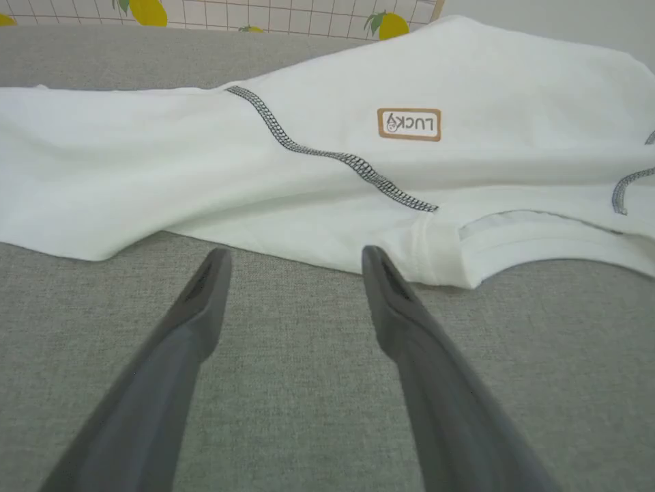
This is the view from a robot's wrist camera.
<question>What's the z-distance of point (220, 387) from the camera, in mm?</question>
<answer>133 mm or so.</answer>
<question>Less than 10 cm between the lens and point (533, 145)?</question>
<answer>no</answer>
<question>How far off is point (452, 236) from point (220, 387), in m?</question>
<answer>Best guess: 0.127 m.</answer>
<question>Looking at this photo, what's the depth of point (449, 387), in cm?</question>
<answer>It's 7.2 cm away.</answer>
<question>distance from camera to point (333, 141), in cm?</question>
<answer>Its depth is about 20.8 cm.</answer>
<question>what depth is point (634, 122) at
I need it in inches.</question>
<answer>10.9 in or so.</answer>
